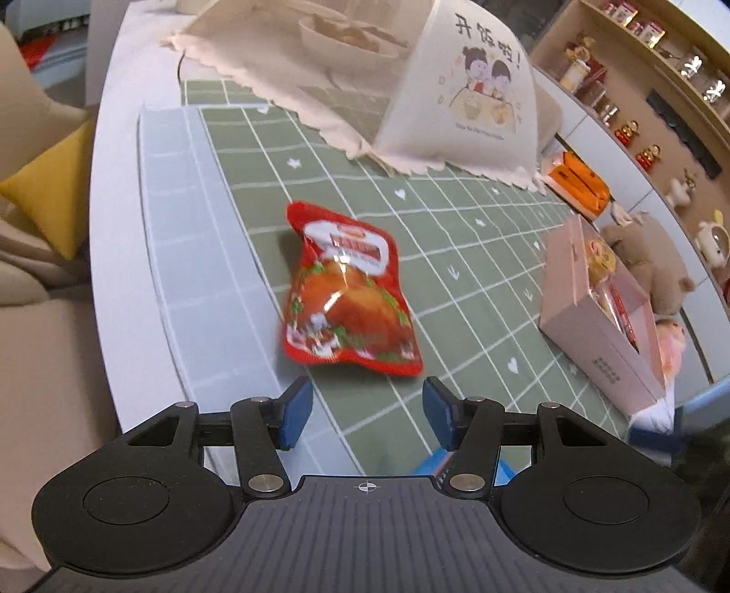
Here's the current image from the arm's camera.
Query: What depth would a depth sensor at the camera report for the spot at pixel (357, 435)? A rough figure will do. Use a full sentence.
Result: The spot at pixel (357, 435) sits 19 centimeters from the camera.
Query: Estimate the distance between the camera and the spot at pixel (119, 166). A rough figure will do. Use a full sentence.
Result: The photo places the spot at pixel (119, 166) at a depth of 21 centimeters.
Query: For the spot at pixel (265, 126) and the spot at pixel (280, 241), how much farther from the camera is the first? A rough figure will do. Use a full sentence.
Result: From the viewpoint, the spot at pixel (265, 126) is farther than the spot at pixel (280, 241) by approximately 7 centimeters.
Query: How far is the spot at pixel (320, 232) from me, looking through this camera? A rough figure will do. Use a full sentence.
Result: The estimated depth of the spot at pixel (320, 232) from the camera is 23 centimeters.
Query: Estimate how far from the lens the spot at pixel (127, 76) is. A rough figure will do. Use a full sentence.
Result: Measured from the camera, the spot at pixel (127, 76) is 27 centimeters away.
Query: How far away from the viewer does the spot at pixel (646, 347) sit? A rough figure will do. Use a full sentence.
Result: In this image, the depth of the spot at pixel (646, 347) is roughly 36 centimeters.
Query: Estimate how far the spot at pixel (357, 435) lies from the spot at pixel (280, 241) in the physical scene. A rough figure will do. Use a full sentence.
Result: The vector from the spot at pixel (280, 241) to the spot at pixel (357, 435) has a length of 14 centimeters.
